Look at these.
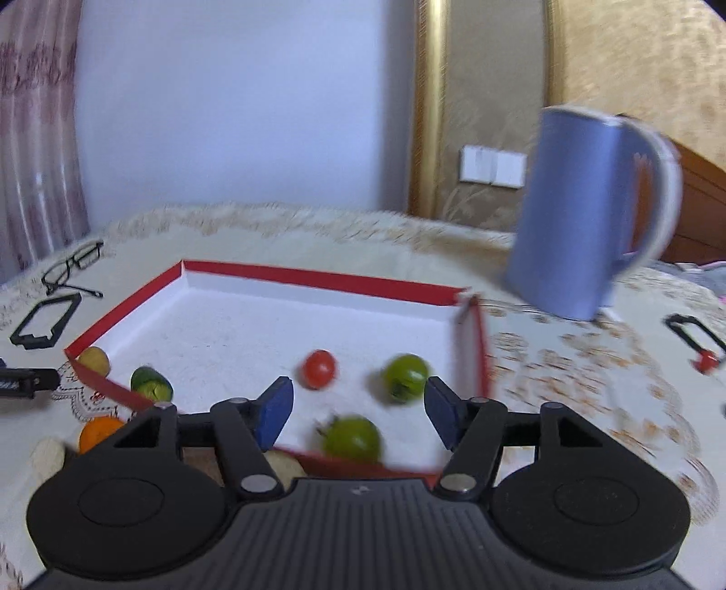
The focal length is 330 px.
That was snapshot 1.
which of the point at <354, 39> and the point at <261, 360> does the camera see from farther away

point at <354, 39>

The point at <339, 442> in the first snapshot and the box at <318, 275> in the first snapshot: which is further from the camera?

box at <318, 275> in the first snapshot

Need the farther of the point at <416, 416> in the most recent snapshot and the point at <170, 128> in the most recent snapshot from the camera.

point at <170, 128> in the most recent snapshot

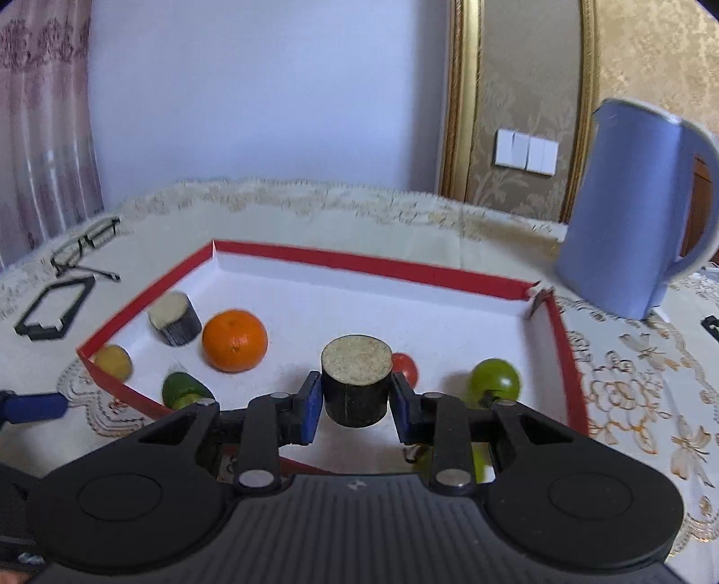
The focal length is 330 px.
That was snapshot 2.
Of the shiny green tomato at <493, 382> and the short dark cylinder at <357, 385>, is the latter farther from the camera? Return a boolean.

false

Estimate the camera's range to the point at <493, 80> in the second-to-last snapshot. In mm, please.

679

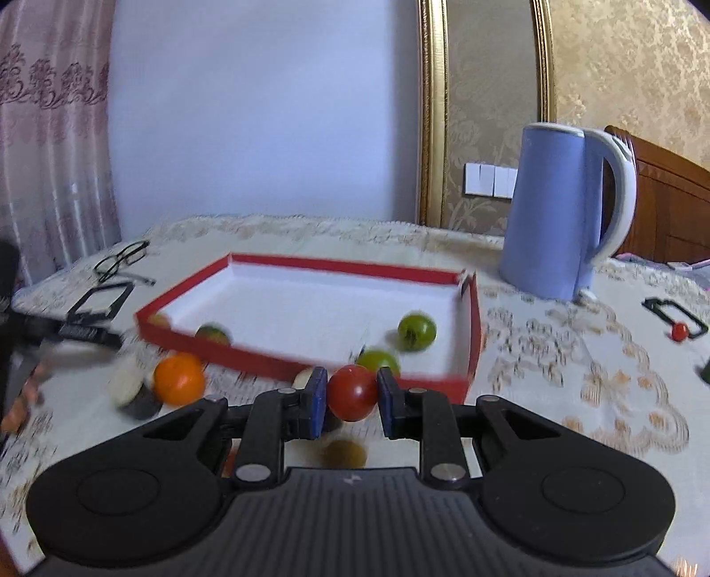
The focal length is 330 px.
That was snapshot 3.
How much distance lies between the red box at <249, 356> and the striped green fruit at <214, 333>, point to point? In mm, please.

51

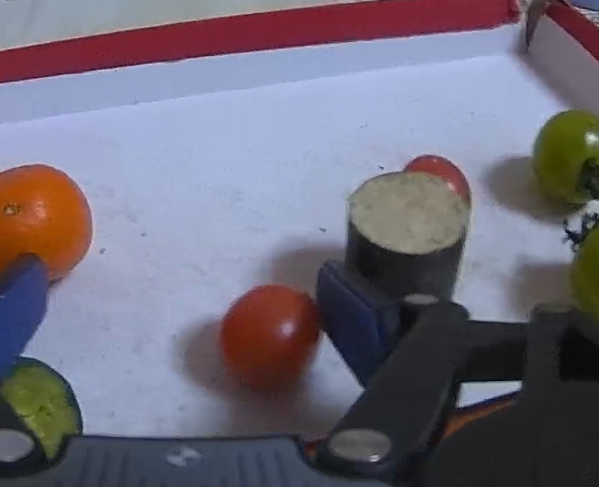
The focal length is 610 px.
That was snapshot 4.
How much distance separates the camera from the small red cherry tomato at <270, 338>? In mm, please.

143

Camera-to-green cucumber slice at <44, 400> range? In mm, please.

124

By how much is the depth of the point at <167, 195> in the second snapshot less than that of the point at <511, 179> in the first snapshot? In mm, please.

186

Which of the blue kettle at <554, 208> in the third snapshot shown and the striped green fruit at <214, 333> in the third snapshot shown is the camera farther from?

blue kettle

